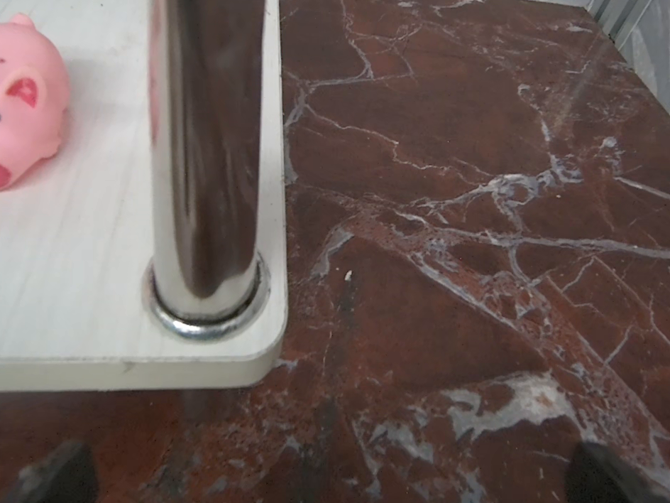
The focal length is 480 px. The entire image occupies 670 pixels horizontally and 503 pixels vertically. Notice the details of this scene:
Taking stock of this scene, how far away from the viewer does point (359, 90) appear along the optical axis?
11.43 inches

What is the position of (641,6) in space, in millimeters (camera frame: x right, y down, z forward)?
(279, -210, 420)

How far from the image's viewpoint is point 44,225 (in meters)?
0.125

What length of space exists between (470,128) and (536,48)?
128 mm

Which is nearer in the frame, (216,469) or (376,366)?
(216,469)

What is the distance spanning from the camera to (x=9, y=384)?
0.113 meters

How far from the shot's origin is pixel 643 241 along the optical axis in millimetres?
258

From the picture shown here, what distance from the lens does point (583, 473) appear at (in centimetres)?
9.5

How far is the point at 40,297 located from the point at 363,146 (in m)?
0.182

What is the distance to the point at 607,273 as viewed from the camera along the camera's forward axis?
24.0 centimetres

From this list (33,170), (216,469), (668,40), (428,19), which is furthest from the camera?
(668,40)

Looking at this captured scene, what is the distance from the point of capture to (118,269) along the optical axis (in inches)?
4.81

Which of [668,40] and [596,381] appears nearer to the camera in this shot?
[596,381]

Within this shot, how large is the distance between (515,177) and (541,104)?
8.0 centimetres

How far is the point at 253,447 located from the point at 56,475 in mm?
89

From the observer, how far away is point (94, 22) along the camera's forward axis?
0.178 metres

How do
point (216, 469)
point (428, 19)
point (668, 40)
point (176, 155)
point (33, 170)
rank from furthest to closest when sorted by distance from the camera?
point (668, 40), point (428, 19), point (216, 469), point (33, 170), point (176, 155)

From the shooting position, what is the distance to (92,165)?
0.456ft

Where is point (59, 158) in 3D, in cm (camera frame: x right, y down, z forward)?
(-8.1, -2.6, 13.8)

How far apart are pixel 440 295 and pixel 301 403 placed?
0.076 metres

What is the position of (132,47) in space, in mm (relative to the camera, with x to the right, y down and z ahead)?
(-77, -73, 174)

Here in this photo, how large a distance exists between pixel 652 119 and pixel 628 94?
0.026 m

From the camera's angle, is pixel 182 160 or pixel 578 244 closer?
pixel 182 160
